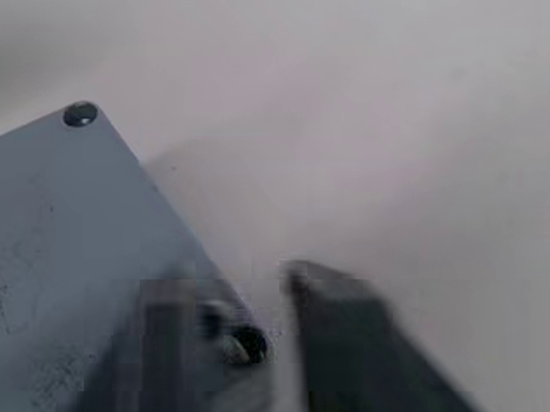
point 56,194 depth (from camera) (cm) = 13
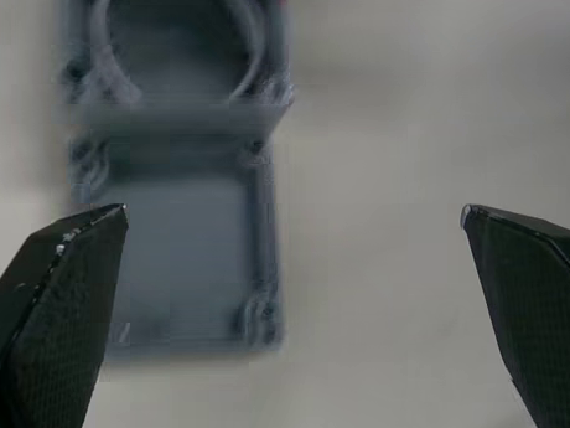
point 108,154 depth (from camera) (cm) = 17
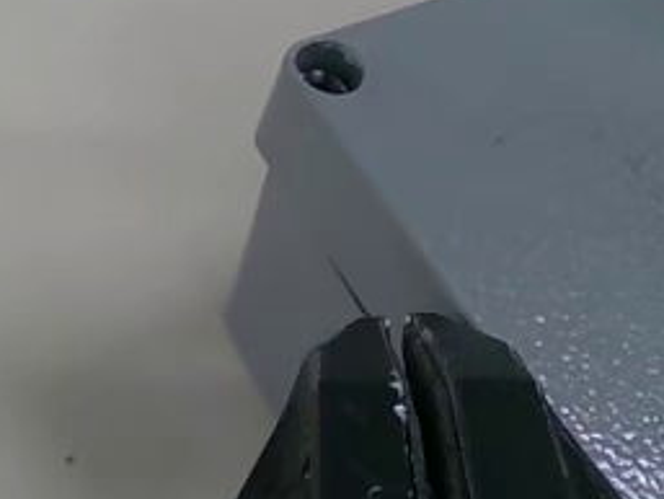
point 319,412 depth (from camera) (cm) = 7
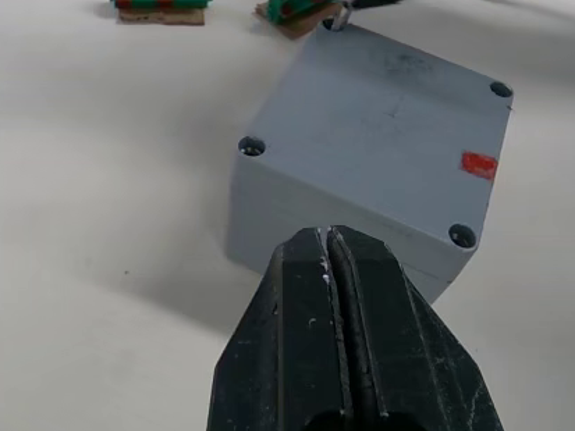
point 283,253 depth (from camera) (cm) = 8
